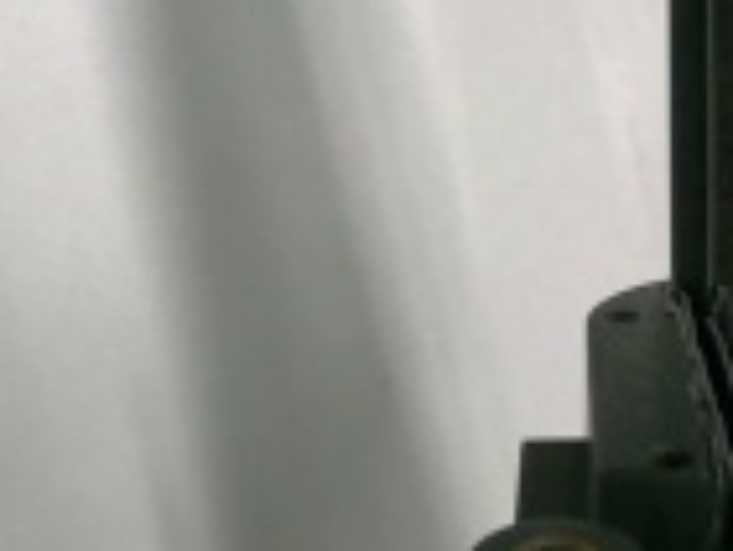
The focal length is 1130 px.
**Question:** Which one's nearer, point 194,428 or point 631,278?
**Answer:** Point 194,428.

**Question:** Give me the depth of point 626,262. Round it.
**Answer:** Approximately 21cm.

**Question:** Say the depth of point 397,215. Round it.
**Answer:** Approximately 17cm.

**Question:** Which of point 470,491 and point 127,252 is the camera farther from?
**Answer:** Point 470,491.

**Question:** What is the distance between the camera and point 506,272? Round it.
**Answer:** Approximately 19cm.

